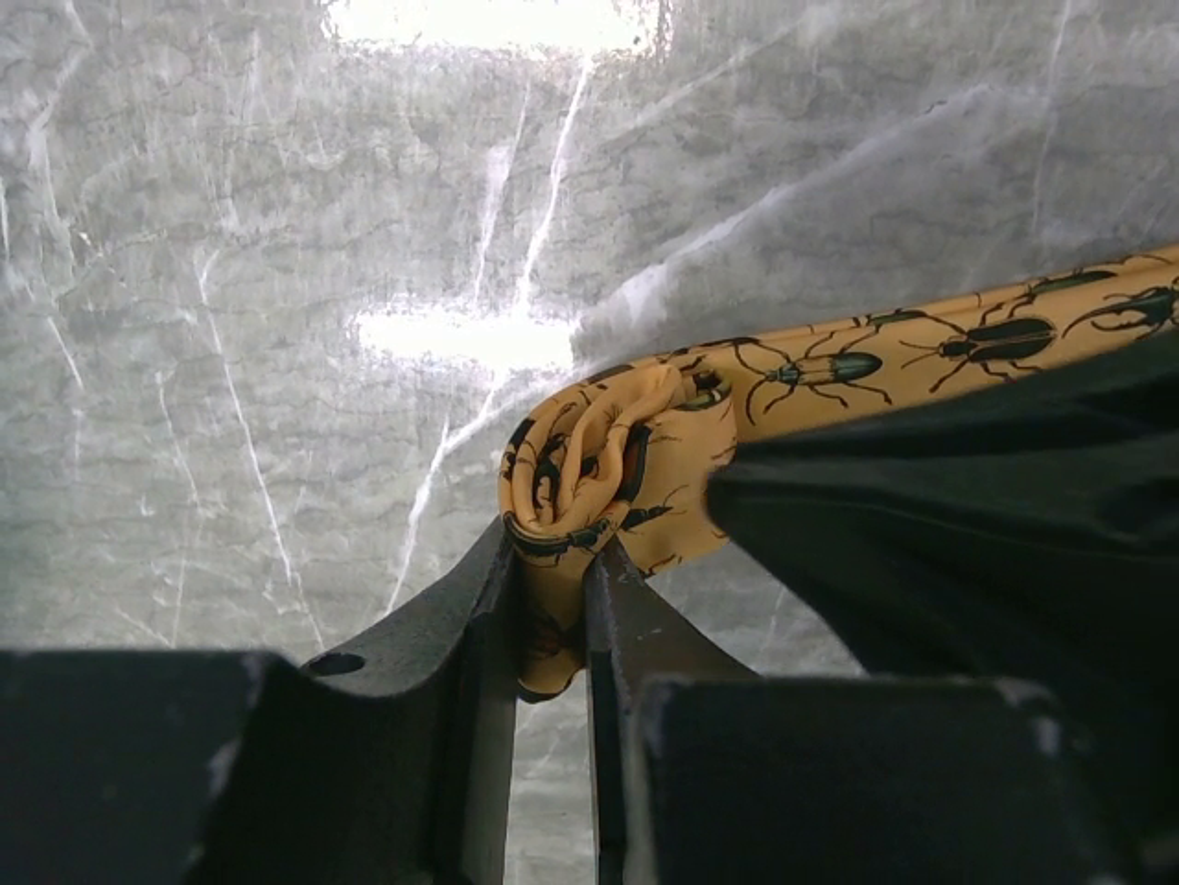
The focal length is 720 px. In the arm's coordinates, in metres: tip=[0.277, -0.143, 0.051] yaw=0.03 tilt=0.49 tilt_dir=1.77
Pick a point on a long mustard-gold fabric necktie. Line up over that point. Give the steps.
Long mustard-gold fabric necktie: pixel (616, 456)
Spot straight below the gripper: (558, 532)
Gap right in the image ≈ 0.012 m
Gap up in the image ≈ 0.019 m
Image right, in the arm's axes = (cos(yaw), sin(yaw)) = (cos(0.03), sin(0.03)) = (1.000, 0.030)
Image up, in the arm's axes = (-sin(yaw), cos(yaw)) = (-0.030, 1.000)
Move = gap right × image right + gap up × image up = 0.012 × (1.000, 0.030) + 0.019 × (-0.030, 1.000) = (0.011, 0.019) m
New position = tip + move = (0.277, -0.143) + (0.011, 0.019) = (0.288, -0.124) m
Distance to move = √(0.011² + 0.019²) = 0.022 m
Lined up before the move (within 0.02 m)? 0.022 ≥ 0.02, so no
